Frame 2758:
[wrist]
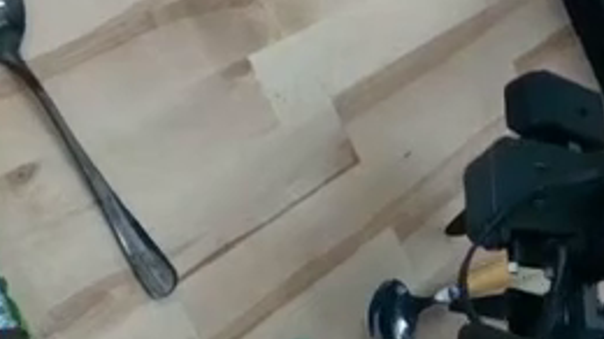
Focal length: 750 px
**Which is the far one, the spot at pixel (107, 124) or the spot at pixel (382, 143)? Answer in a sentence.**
Ranking the spot at pixel (107, 124) and the spot at pixel (382, 143) by depth, the farther comes out as the spot at pixel (382, 143).

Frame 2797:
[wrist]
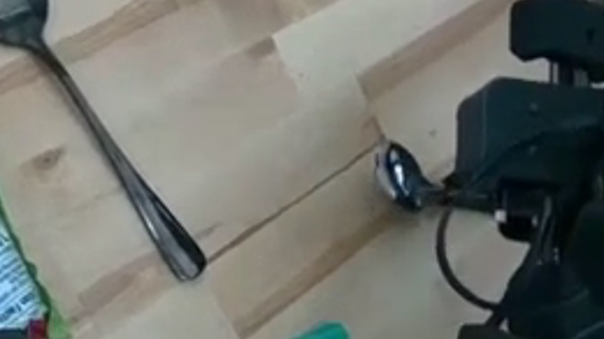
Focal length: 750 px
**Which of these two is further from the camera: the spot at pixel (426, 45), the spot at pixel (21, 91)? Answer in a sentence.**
Depth comparison of the spot at pixel (426, 45) and the spot at pixel (21, 91): the farther is the spot at pixel (426, 45).

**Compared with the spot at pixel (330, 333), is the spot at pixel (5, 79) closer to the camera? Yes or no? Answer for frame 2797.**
Yes

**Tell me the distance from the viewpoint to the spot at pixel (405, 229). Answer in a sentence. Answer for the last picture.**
The spot at pixel (405, 229) is at a depth of 0.47 metres.

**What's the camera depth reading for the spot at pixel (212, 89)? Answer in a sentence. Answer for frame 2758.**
The image puts the spot at pixel (212, 89) at a depth of 0.41 metres.

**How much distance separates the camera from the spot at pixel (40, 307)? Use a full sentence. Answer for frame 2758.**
The distance from the camera to the spot at pixel (40, 307) comes out to 0.33 metres.

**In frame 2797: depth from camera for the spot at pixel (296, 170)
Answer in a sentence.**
Judging by eye, the spot at pixel (296, 170) is 0.42 metres from the camera.

